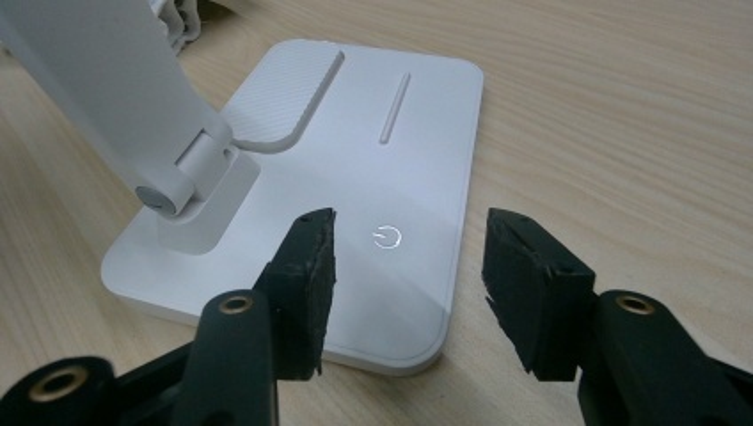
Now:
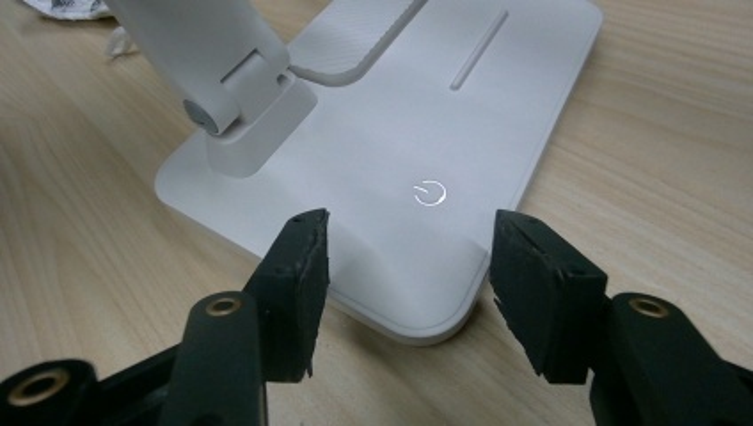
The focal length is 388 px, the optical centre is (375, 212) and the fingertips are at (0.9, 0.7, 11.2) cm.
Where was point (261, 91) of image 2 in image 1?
[213, 167]
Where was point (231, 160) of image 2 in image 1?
[189, 238]
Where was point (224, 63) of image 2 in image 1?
[176, 145]
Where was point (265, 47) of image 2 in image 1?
[211, 126]
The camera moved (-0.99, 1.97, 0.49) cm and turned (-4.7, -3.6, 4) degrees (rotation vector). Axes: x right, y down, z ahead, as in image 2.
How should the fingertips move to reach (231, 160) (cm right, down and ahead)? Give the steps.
Same point in image 1: (189, 238)
Lens distortion: small
With the camera's turn undone = (189, 238) rotated by (4.7, 3.6, -4) degrees = (220, 218)
Shift in y = 218 − 160 = 58 px
Pixels from centre = 218 − 212 = 6 px
Depth = (focal length × move down − pixels from centre × move ahead) / shift = (388 × 1.97 − 6 × 0.49) / 58 = (764.36 − 2.94) / 58 = 761.42 / 58 = 13.1 cm
Right of the camera = (x − centre x) × depth / focal length = (231 − 375) × 13.1 / 388 = -4.9 cm
Down from the camera = (y − centre y) × depth / focal length = (160 − 212) × 13.1 / 388 = -1.8 cm
From the fingertips = (right, down, depth) − fingertips = (-4.9, -1.8, 13.1) − (0.9, 0.7, 11.2) = (-5.8, -2.5, 1.9) cm
Between the fingers? no
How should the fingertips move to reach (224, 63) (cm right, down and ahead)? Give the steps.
Same point in image 1: (176, 145)
Lens distortion: small
With the camera's turn undone = (176, 145) rotated by (4.7, 3.6, -4) degrees = (198, 127)
Shift in y = 127 − 63 = 64 px
Pixels from centre = 127 − 212 = -85 px
Depth = (focal length × move down − pixels from centre × move ahead) / shift = (388 × 1.97 − (-85) × 0.49) / 64 = (764.36 − (-41.65)) / 64 = 806.01 / 64 = 12.6 cm
Right of the camera = (x − centre x) × depth / focal length = (224 − 375) × 12.6 / 388 = -4.9 cm
Down from the camera = (y − centre y) × depth / focal length = (63 − 212) × 12.6 / 388 = -4.8 cm
From the fingertips = (right, down, depth) − fingertips = (-4.9, -4.8, 12.6) − (0.9, 0.7, 11.2) = (-5.8, -5.5, 1.4) cm
Between the fingers? no
